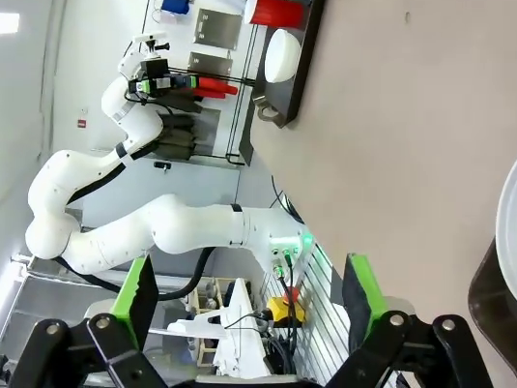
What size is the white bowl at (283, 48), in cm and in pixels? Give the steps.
Physical span ≈ 10.4 cm
Edges: (276, 83), (288, 31)
Apparent span = sqrt((288 - 276)^2 + (83 - 31)^2) = 53 px
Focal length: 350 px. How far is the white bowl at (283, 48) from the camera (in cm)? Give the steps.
Depth = focal length * physical span / apparent span = 350 * 10.4 / 53 = 68.7 cm
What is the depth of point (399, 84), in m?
0.384
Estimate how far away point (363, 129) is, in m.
0.453
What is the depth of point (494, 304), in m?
0.210
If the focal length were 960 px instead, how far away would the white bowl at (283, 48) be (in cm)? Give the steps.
Depth = focal length * physical span / apparent span = 960 * 10.4 / 53 = 188.4 cm
